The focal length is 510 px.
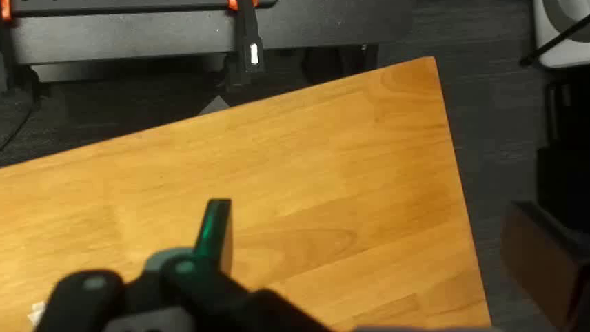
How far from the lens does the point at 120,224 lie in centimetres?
56.0

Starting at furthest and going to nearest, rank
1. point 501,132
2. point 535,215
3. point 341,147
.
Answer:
point 501,132, point 341,147, point 535,215

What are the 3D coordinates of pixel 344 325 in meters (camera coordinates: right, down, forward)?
(0.062, 0.202, 0.647)

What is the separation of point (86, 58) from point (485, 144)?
1.35 meters

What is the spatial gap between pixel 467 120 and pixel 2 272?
52.81 inches

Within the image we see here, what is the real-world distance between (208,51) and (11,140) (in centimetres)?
87.4

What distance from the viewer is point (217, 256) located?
0.12 metres

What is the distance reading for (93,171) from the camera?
21.50 inches

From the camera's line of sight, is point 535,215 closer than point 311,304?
Yes

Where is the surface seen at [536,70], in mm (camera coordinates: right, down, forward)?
(747, -297, 1604)

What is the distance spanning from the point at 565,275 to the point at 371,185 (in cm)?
50.7

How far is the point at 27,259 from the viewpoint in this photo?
0.54 meters

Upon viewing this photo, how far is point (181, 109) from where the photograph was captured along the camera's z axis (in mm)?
1268

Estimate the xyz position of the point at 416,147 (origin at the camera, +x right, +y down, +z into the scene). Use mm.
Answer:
(154, -23, 650)

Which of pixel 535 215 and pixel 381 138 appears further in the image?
pixel 381 138

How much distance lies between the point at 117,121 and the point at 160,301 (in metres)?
1.19

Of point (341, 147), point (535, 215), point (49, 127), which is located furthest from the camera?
point (49, 127)

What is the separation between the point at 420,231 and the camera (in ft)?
2.17

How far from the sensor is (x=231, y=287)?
106 millimetres

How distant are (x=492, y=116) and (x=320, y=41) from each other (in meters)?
1.18

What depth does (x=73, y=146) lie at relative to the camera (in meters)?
1.20

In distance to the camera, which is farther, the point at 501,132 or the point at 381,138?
the point at 501,132

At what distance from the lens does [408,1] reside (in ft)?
1.89
